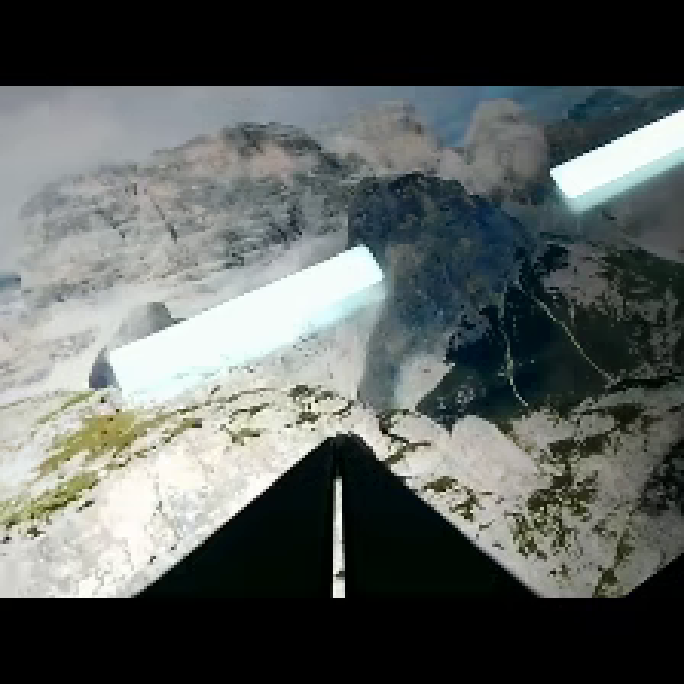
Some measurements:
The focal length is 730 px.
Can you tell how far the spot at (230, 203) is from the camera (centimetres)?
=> 57.2 centimetres
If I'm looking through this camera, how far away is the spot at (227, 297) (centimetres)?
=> 54.5 centimetres
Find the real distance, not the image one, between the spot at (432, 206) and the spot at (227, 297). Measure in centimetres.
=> 19.6 centimetres
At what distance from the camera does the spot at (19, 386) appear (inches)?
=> 19.4 inches
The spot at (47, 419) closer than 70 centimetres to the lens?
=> Yes
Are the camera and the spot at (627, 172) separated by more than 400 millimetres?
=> Yes
